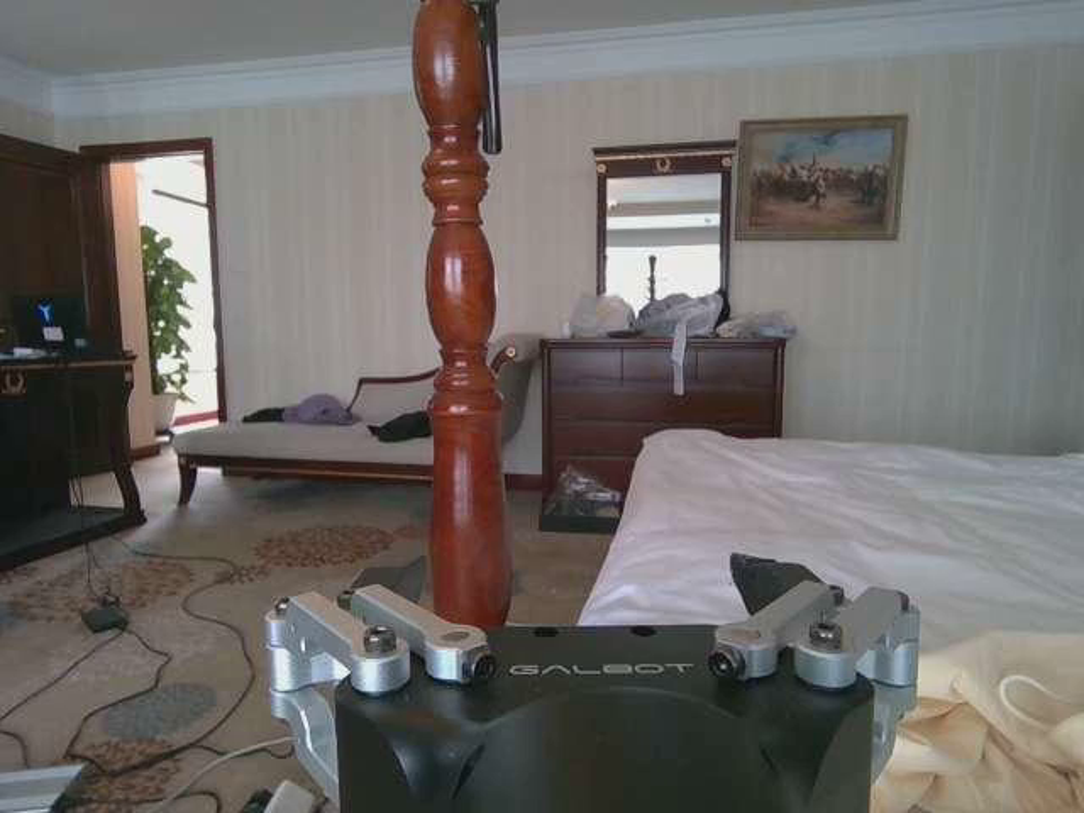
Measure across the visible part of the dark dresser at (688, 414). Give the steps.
Actual size ≈ 114.0 cm
Edge pixels: (545, 416), (782, 413)
Size in the image = √((782 − 545)² + (416 − 413)²) = 237 px
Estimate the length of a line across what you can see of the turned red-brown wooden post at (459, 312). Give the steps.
Actual size ≈ 6.9 cm
Edge pixels: (431, 314), (494, 311)
Size in the image = √((494 − 431)² + (314 − 311)²) = 63 px
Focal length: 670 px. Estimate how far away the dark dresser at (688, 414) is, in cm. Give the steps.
Distance from the camera = focal length × actual size ÷ size in the image = 670 × 114.0 ÷ 237 = 322.3 cm
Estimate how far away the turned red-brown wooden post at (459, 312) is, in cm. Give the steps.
Distance from the camera = focal length × actual size ÷ size in the image = 670 × 6.9 ÷ 63 = 73.4 cm
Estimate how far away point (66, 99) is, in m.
4.233
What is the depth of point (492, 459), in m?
0.757
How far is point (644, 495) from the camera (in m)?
1.175
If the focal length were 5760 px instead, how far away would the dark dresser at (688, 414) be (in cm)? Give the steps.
Distance from the camera = focal length × actual size ÷ size in the image = 5760 × 114.0 ÷ 237 = 2770.6 cm
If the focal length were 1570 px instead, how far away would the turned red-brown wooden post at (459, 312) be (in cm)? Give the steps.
Distance from the camera = focal length × actual size ÷ size in the image = 1570 × 6.9 ÷ 63 = 172.0 cm
